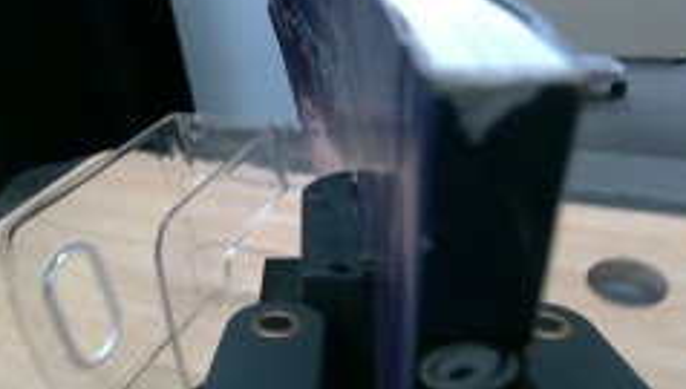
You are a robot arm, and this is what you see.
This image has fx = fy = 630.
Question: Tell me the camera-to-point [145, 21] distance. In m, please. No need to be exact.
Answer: approximately 1.5 m

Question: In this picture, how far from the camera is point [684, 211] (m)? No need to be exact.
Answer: approximately 1.4 m

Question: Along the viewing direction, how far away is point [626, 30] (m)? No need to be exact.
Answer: approximately 1.4 m

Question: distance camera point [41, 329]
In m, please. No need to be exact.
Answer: approximately 0.3 m

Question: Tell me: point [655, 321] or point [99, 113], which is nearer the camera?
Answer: point [655, 321]

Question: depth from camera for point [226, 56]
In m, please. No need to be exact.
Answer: approximately 1.9 m

